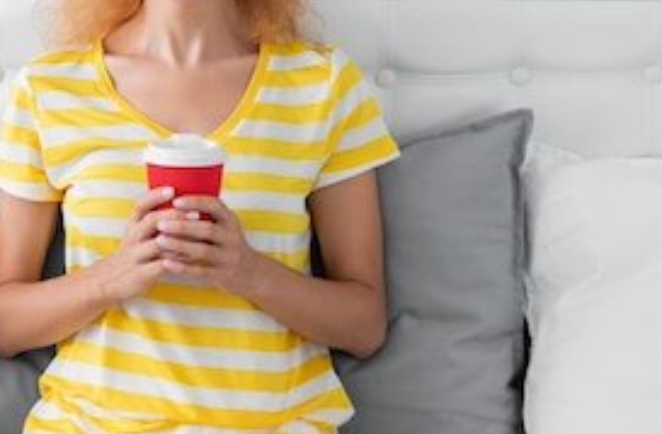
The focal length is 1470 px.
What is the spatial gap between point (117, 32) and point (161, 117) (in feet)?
0.59

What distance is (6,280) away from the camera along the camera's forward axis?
75.0 inches

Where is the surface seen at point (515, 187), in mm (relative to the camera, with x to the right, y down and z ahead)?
(251, -40, 2051)

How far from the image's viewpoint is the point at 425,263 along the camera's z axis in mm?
2005

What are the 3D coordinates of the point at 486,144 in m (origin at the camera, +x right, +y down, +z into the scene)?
(0.21, -0.10, 2.05)

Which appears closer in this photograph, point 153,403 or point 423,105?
point 153,403

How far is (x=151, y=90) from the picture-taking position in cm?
190

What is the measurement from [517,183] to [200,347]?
1.71 ft

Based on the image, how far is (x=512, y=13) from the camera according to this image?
2.13m

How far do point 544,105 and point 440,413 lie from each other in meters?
0.49

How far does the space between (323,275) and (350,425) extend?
0.20m

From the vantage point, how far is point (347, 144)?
6.32 ft

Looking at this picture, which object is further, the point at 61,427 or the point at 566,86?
the point at 566,86

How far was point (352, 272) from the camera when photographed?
1938 mm

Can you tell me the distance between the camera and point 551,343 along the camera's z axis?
200 centimetres

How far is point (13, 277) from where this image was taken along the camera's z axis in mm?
1907

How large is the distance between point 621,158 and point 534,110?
0.14 meters

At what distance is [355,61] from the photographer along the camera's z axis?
6.96 feet

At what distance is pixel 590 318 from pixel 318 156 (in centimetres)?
42

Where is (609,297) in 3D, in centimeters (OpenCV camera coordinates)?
(36, 10, 198)
